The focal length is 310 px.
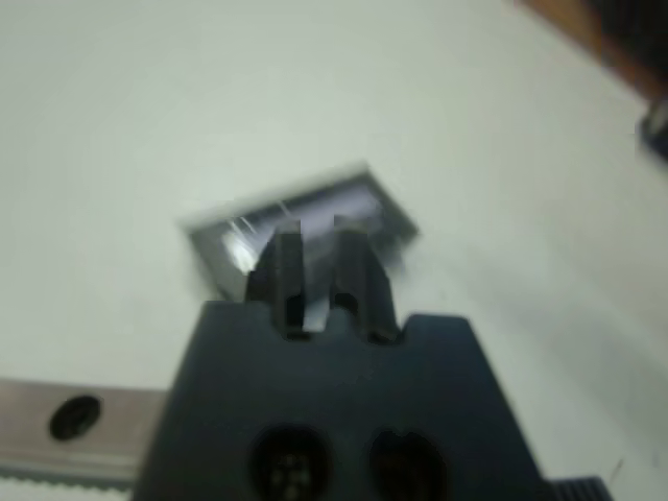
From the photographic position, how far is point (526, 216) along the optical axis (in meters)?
0.232

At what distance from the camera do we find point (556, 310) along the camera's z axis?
186mm

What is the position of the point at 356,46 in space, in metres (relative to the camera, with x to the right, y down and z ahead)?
(0.042, -0.208, 0.311)

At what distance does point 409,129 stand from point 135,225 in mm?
217

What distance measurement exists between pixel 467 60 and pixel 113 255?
1.385 feet

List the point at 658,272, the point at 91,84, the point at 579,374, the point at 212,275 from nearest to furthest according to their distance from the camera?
the point at 212,275, the point at 579,374, the point at 91,84, the point at 658,272

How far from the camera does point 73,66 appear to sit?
7.85 inches

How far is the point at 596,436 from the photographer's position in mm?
145

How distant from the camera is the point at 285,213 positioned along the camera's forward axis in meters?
0.158

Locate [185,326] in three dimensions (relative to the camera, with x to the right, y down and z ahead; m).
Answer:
(-0.057, 0.033, 0.135)

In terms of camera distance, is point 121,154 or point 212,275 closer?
point 212,275

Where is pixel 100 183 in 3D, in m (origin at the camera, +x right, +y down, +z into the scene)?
(-0.113, -0.036, 0.161)

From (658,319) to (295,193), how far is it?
0.259 m

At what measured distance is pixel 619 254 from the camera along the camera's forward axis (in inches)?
9.21

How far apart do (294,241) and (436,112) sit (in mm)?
259

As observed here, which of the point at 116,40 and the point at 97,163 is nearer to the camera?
the point at 97,163

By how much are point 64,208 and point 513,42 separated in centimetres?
58.3

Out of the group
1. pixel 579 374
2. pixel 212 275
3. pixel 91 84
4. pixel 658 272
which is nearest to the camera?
pixel 212 275

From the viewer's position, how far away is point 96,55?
21.0 centimetres

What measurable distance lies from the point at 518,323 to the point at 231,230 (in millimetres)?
165

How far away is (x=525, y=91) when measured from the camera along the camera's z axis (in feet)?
1.183

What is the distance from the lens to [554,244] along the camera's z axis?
8.72 inches

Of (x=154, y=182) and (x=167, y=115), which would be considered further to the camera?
(x=167, y=115)
